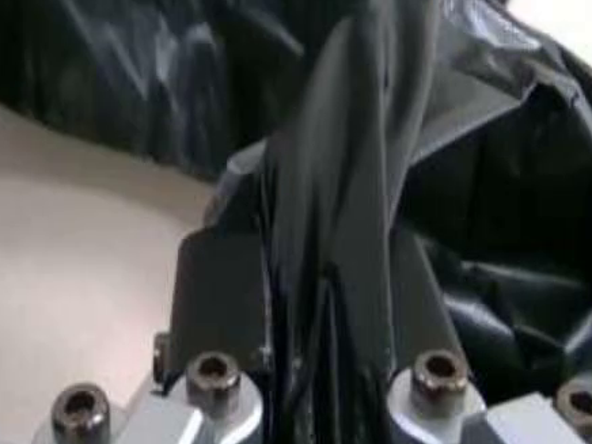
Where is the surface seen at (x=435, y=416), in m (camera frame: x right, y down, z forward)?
(0.020, 0.022, 0.101)

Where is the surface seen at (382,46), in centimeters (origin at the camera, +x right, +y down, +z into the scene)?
(1.8, -2.8, 14.6)

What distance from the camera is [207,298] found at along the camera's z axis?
4.64 inches

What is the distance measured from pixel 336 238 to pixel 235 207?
0.028 meters

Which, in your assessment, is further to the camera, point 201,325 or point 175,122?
point 175,122

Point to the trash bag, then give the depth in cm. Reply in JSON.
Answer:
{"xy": [526, 208], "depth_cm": 18.1}

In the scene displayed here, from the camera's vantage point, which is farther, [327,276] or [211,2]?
[211,2]

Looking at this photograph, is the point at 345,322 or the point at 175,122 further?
the point at 175,122

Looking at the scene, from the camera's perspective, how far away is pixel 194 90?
0.374 meters

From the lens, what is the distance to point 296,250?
128 millimetres

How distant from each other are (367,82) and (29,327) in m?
0.323

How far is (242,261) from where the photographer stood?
0.410 feet

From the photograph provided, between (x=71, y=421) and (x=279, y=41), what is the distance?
0.306 metres

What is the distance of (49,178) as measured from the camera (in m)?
0.374

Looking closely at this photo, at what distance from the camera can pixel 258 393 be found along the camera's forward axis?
10.5 centimetres

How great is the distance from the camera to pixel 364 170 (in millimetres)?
129

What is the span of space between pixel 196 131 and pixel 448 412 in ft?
0.967

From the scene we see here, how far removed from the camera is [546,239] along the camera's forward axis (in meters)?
0.185
